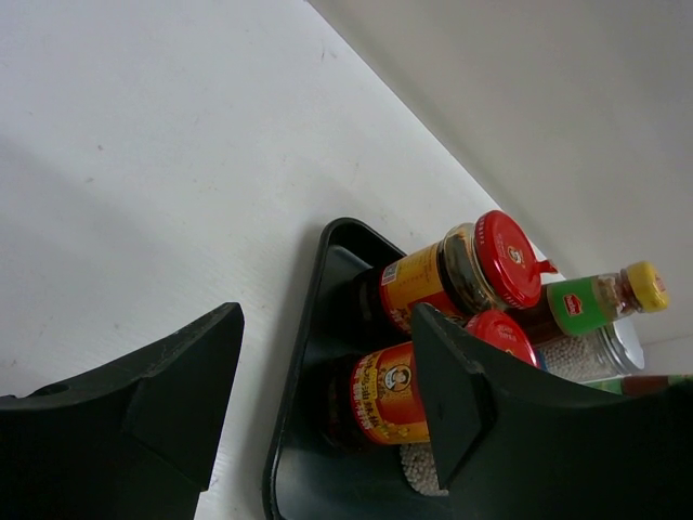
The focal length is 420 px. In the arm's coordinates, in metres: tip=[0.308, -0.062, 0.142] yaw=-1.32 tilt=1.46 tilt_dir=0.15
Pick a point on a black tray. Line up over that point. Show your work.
Black tray: at (311, 481)
Where the gripper would land: (171, 385)
Offset right in the image ≈ 0.100 m
Offset up in the image ≈ -0.043 m
Image right, in the arm's axes = (cos(yaw), sin(yaw)) = (cos(-1.32), sin(-1.32)) = (0.248, -0.969)
Image up, in the arm's axes = (-sin(yaw), cos(yaw)) = (0.969, 0.248)
Move = offset right × image right + offset up × image up = 0.100 × (0.248, -0.969) + (-0.043) × (0.969, 0.248) = (-0.017, -0.108) m
Goal = tip + move = (0.308, -0.062) + (-0.017, -0.108) = (0.291, -0.170) m
Length of the move = √((-0.017)² + (-0.108)²) = 0.109 m
Lined up to begin with (within 0.02 m)? 0.109 ≥ 0.02, so no
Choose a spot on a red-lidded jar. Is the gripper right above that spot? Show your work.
Red-lidded jar: at (482, 268)
Where the gripper would land: (171, 385)
Offset right in the image ≈ 0.122 m
Offset up in the image ≈ 0.066 m
Image right, in the arm's axes = (cos(yaw), sin(yaw)) = (cos(-1.32), sin(-1.32)) = (0.248, -0.969)
Image up, in the arm's axes = (-sin(yaw), cos(yaw)) = (0.969, 0.248)
Move = offset right × image right + offset up × image up = 0.122 × (0.248, -0.969) + 0.066 × (0.969, 0.248) = (0.094, -0.102) m
Goal = tip + move = (0.308, -0.062) + (0.094, -0.102) = (0.402, -0.164) m
Length of the move = √(0.094² + (-0.102)²) = 0.139 m
Lined up (within 0.02 m)? 0.139 ≥ 0.02, so no
